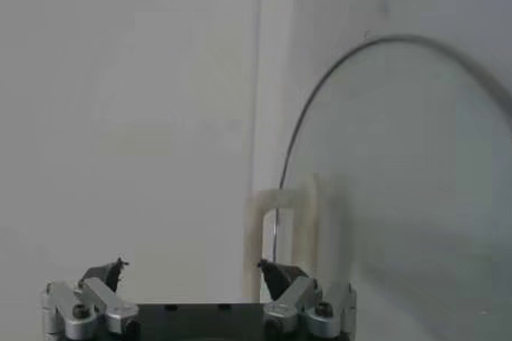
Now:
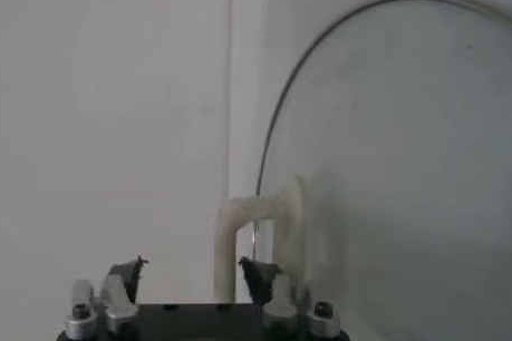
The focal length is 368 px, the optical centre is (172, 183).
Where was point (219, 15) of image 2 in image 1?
[249, 38]
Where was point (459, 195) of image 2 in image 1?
[432, 182]
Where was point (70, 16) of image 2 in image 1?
[120, 37]
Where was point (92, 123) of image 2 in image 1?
[134, 130]
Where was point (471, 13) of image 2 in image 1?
[441, 54]
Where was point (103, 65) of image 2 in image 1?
[146, 80]
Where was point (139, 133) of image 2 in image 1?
[175, 140]
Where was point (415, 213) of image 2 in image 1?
[404, 198]
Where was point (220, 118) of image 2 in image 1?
[247, 130]
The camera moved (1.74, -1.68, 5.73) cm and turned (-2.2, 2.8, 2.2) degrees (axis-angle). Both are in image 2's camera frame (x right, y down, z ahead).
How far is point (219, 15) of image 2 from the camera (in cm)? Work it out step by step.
Match in image 1: (249, 38)
Lens distortion: small
Without the rotation = (249, 38) rotated by (2.2, -2.8, -2.2) degrees = (226, 20)
Parallax in x = 226 - 219 = 7 px, too small to triangulate
Depth ≈ 47.1 cm
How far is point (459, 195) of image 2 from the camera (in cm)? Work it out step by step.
Match in image 1: (432, 182)
Lens distortion: small
Without the rotation = (432, 182) rotated by (2.2, -2.8, -2.2) degrees = (406, 159)
Parallax in x = 406 - 459 = -53 px
Pixels from centre = 406 - 172 = 234 px
Depth = (focal length * move right - pixels from centre * move ahead) / parallax = (368 * 1.74 - 234 * 5.73) / (-53) = (640.32 - 1340.82) / (-53) = -700.5 / (-53) = 13.2 cm
